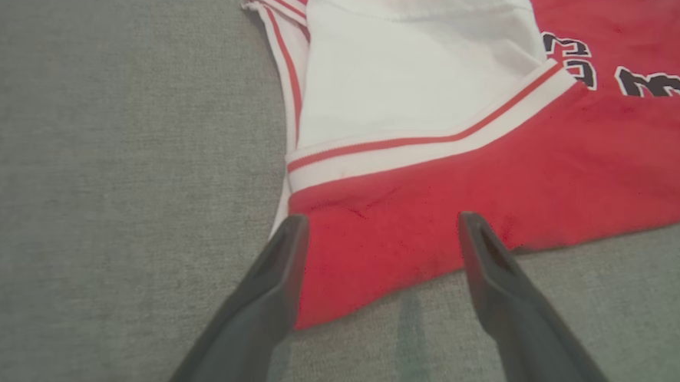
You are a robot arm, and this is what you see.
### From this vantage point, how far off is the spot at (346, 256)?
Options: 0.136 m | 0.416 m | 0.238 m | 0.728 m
0.136 m

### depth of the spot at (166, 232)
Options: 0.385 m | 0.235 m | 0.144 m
0.144 m

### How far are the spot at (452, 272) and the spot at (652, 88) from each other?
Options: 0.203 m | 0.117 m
0.203 m

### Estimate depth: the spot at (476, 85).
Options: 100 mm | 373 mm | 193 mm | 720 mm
193 mm

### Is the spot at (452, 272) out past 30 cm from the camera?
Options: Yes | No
No

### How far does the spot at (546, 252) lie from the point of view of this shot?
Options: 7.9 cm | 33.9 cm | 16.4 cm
16.4 cm

